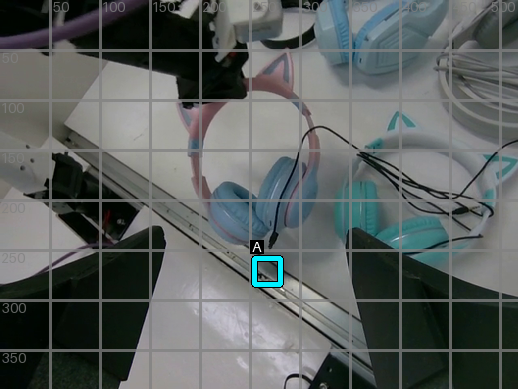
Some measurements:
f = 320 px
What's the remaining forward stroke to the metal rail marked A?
around 136 mm
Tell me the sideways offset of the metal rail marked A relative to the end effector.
right 7 mm
